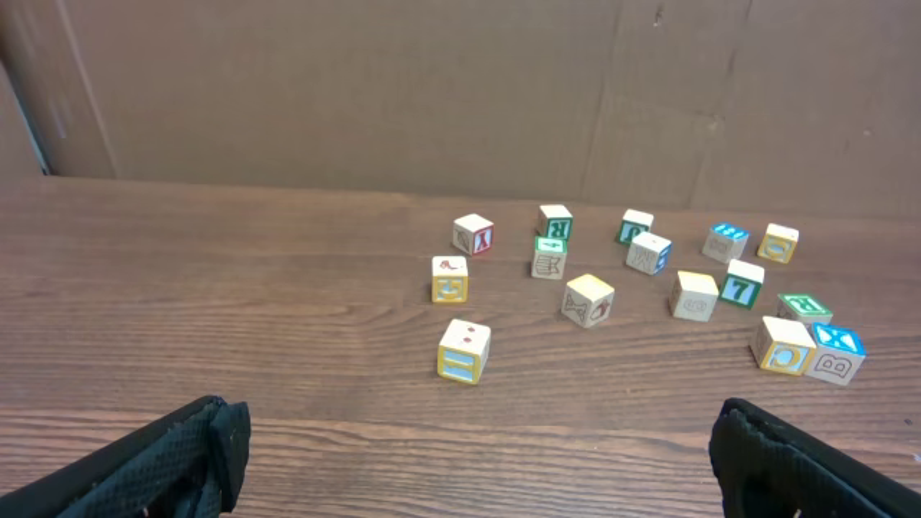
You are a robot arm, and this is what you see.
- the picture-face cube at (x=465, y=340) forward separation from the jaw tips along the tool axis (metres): 0.197
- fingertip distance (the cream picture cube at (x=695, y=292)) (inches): 14.2
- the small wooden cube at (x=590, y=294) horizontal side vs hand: right
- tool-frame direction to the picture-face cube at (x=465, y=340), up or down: down
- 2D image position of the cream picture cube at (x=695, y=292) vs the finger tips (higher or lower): higher
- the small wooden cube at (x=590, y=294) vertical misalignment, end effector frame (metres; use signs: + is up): -0.122
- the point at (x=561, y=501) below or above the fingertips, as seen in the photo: below
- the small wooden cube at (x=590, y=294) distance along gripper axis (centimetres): 26.1
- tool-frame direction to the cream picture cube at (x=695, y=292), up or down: down
